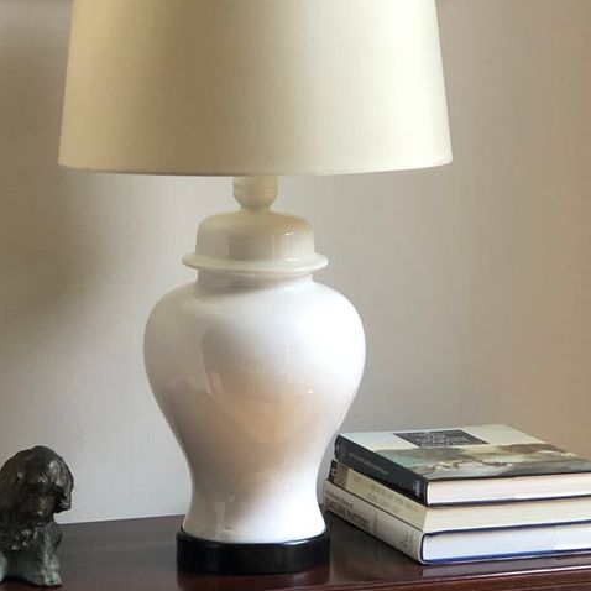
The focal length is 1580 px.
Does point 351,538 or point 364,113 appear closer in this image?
point 364,113

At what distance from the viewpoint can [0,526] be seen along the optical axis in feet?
5.07

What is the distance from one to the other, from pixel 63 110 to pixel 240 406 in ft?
1.14

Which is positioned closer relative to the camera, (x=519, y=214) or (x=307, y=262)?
(x=307, y=262)

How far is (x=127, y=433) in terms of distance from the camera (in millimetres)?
1840

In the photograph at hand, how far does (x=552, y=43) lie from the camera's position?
1.93 metres

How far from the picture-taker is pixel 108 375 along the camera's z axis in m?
1.82

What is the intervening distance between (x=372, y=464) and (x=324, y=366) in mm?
213

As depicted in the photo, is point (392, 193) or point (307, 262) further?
point (392, 193)

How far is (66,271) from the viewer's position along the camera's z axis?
5.88 feet

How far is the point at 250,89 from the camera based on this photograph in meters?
1.42

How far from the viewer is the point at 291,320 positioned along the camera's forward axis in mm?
1539

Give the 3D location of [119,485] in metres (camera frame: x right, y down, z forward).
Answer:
(-0.20, 0.22, 1.84)

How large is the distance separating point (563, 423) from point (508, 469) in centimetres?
37

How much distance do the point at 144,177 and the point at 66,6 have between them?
21cm

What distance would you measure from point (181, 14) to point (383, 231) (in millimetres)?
553

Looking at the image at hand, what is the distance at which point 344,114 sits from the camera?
1439 mm

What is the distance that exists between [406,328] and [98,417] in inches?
15.3

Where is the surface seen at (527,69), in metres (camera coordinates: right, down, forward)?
(0.28, -0.27, 1.92)

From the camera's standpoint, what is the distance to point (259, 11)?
1.42m

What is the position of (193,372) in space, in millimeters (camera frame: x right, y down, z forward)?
(-99, 75, 1541)
